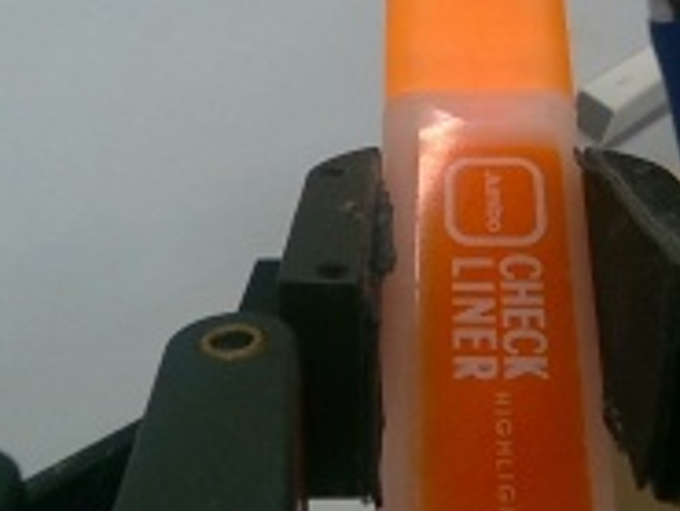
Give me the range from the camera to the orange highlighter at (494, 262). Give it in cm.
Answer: Roughly 8.7 centimeters from the viewpoint.
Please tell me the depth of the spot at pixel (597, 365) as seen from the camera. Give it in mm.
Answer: Roughly 84 millimeters from the viewpoint.
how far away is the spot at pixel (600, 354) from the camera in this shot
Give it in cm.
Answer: 8.6 centimeters or so.
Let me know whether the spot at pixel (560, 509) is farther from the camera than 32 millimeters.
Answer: yep
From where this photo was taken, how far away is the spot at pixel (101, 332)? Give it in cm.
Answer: Close to 23.1 centimeters.
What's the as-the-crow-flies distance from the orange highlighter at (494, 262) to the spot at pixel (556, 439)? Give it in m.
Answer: Somewhere around 0.020 meters.
